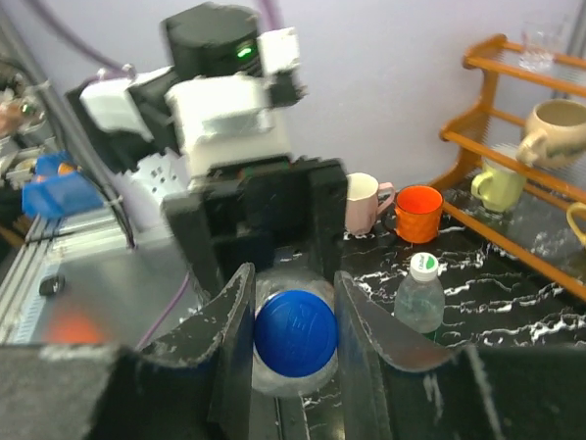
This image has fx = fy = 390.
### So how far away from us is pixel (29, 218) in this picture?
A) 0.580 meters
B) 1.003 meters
B) 1.003 meters

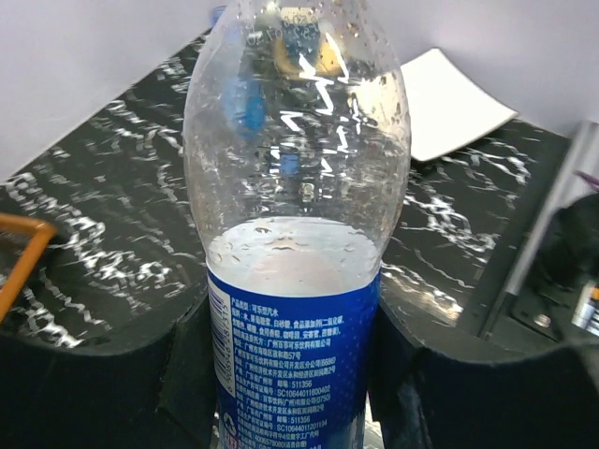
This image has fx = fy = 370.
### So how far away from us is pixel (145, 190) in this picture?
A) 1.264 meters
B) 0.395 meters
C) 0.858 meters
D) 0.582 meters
D) 0.582 meters

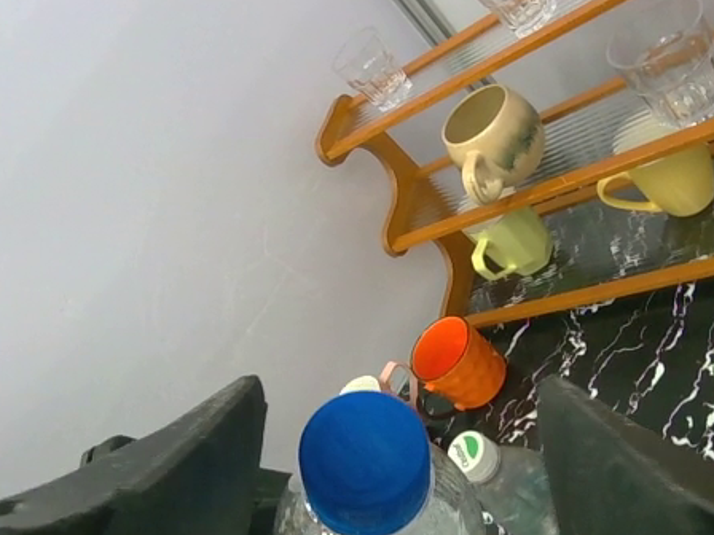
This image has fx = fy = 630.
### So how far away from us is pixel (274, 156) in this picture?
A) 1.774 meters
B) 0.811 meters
B) 0.811 meters

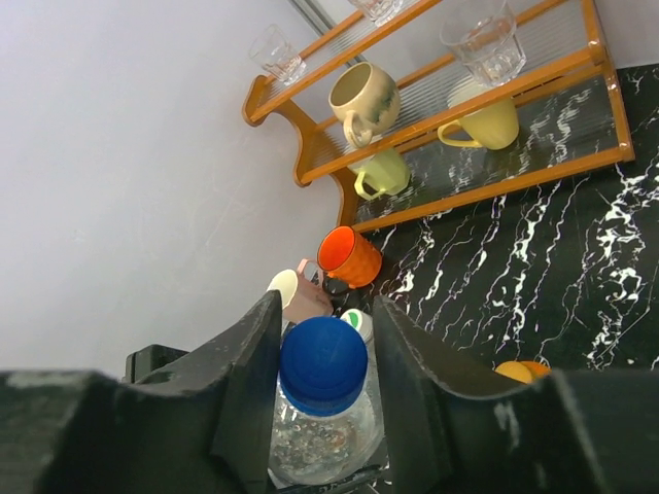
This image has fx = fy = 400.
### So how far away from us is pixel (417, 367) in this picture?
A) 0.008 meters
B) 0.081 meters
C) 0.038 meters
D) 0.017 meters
B) 0.081 meters

